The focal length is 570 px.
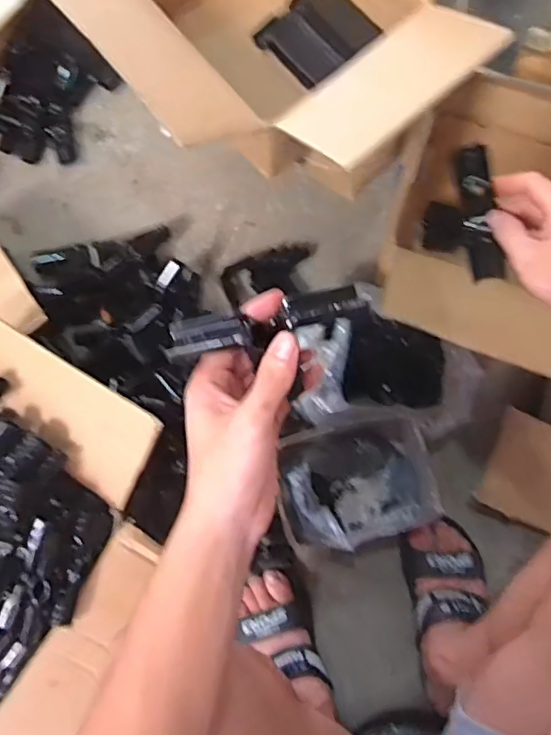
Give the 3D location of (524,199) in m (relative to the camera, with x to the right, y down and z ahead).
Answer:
(0.214, -0.144, 0.492)

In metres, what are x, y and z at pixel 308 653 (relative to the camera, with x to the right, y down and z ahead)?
(0.042, 0.366, 0.735)

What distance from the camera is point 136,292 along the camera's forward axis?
876 millimetres

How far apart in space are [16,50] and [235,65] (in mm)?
423

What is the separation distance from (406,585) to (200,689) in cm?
52.2

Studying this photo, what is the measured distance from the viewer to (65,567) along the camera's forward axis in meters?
0.666

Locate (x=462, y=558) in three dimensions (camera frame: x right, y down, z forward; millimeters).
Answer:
(254, 260, 779)

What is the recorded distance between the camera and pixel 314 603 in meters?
0.794

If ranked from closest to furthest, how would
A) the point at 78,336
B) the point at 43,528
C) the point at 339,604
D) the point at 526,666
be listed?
1. the point at 526,666
2. the point at 43,528
3. the point at 339,604
4. the point at 78,336

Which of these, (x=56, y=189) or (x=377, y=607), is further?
(x=56, y=189)

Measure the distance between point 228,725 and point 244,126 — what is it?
1.985 ft

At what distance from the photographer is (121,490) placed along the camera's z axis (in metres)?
0.708

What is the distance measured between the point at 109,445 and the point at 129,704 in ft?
1.259

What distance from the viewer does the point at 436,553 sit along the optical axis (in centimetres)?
77.4

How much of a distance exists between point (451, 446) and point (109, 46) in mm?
679

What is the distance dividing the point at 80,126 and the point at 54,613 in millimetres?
793

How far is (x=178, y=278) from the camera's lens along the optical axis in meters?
0.867

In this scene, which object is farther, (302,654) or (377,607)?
(377,607)

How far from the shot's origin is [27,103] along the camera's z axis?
0.953 meters

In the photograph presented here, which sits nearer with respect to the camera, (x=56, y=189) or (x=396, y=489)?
(x=396, y=489)

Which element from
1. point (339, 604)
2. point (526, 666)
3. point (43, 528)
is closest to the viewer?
point (526, 666)

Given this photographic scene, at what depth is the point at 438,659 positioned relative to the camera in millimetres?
699

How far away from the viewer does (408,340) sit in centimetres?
86.4
